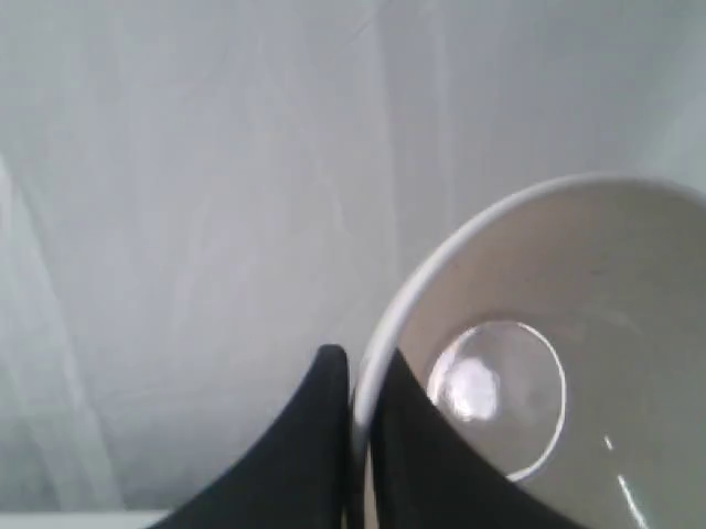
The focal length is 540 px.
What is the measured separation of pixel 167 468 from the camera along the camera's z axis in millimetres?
512

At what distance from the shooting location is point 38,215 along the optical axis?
400mm

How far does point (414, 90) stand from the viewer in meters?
0.367

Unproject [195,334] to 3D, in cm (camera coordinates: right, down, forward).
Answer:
(-12.8, 7.8, 44.8)

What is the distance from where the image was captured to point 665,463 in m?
0.150

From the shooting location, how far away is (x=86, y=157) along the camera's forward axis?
1.254 feet

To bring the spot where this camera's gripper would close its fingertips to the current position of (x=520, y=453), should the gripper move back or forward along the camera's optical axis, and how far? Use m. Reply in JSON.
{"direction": "forward", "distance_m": 0.041}

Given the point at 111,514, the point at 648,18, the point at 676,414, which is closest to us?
the point at 676,414

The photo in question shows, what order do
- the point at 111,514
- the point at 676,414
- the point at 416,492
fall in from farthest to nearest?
the point at 111,514 → the point at 676,414 → the point at 416,492

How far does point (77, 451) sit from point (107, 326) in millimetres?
146

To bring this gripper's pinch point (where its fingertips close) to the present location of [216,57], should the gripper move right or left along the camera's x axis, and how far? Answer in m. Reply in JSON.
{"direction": "left", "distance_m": 0.089}

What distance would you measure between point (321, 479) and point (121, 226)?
1.239ft

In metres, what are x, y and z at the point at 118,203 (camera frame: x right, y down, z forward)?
(-0.169, -0.027, 0.397)

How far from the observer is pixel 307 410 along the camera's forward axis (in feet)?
0.288

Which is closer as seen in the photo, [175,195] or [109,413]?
[175,195]

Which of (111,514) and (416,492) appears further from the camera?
(111,514)

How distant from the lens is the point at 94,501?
53.0cm

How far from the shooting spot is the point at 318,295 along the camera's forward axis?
0.433 metres

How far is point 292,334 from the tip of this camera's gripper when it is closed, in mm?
336

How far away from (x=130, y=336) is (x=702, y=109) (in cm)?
46.0

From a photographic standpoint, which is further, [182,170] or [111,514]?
[111,514]

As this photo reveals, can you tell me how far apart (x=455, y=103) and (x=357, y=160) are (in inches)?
3.03

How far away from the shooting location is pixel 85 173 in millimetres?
387

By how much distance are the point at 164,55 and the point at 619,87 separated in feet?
0.994

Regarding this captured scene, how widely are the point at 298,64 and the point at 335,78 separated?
0.086 ft

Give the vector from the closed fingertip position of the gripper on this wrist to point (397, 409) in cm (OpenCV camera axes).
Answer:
(0.6, -0.5, -3.2)

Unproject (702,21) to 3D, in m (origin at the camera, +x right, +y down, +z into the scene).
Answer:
(0.228, -0.142, 0.356)
